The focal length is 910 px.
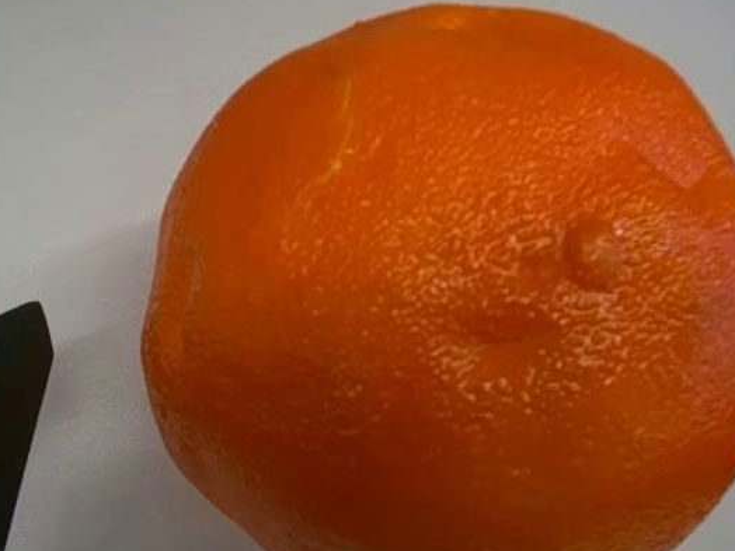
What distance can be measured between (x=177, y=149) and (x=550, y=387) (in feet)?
0.334

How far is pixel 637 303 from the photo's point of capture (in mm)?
83

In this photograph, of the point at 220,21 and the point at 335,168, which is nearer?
the point at 335,168

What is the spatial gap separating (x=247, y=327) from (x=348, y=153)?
0.70 inches

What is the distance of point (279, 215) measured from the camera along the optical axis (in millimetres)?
79

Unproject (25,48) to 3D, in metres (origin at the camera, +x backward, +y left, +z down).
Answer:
(-0.162, 0.060, -0.040)

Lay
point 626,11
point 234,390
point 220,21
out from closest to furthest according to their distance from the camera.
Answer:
point 234,390 → point 220,21 → point 626,11

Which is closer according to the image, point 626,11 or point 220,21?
point 220,21

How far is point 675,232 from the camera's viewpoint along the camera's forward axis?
0.086 meters

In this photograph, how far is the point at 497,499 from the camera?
7.8 cm

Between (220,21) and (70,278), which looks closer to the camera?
(70,278)

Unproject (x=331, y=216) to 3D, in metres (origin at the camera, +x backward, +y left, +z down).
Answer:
(-0.080, 0.003, -0.005)

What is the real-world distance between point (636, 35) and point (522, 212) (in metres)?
0.124

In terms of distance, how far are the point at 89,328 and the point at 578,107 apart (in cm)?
9.4

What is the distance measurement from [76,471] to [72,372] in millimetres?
16

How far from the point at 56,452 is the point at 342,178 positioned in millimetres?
86

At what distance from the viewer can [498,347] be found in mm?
79

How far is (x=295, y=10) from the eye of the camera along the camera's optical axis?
17.6 centimetres

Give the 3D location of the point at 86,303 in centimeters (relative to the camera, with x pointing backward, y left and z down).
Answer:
(-15.0, 4.7, 0.5)

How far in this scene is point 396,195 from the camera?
0.081 m

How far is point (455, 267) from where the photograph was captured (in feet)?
0.260

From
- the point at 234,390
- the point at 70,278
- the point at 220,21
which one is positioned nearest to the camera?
the point at 234,390

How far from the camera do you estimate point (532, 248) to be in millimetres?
81
